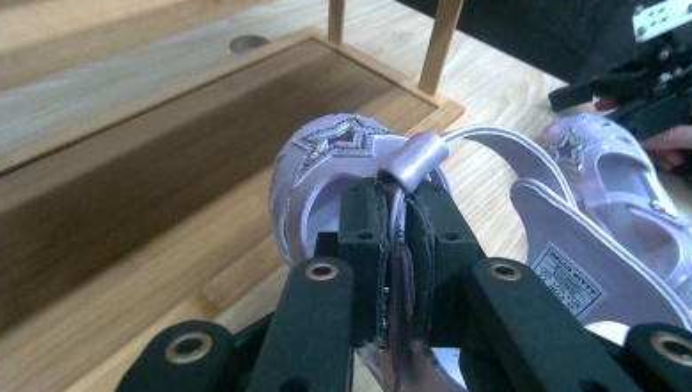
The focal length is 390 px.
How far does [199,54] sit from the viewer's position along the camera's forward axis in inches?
17.46

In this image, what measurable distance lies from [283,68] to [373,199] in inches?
14.58

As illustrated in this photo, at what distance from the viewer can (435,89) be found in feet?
1.33

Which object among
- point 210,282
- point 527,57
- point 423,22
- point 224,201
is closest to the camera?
point 210,282

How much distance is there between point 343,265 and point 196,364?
3.0 centimetres

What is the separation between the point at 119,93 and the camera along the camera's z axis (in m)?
0.39

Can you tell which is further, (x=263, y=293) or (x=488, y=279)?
(x=263, y=293)

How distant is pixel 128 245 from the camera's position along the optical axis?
10.74 inches

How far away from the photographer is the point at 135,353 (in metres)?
0.22

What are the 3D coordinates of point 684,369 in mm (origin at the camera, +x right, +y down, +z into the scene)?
(47, 24, 51)

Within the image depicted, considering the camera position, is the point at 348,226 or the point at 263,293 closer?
the point at 348,226

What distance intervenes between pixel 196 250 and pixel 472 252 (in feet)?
0.78

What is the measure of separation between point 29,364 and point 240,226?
0.468 ft

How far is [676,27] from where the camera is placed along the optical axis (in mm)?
303

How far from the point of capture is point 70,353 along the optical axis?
22.5cm

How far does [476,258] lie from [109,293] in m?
0.25

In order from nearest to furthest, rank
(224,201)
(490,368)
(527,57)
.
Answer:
(490,368) → (224,201) → (527,57)

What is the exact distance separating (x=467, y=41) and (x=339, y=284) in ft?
1.74

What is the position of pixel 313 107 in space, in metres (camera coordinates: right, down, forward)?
(-0.033, -0.090, 0.391)

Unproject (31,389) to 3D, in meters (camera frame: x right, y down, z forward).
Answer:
(-0.172, 0.106, 0.212)

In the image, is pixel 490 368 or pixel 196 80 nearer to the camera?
pixel 490 368

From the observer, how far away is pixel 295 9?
53.5cm

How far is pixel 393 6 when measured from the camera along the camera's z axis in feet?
1.86
